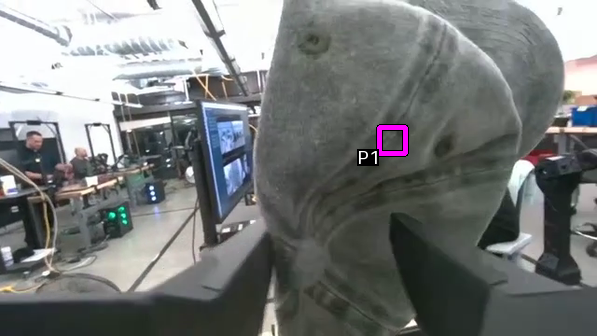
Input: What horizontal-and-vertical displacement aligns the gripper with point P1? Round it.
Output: right by 2cm, up by 3cm
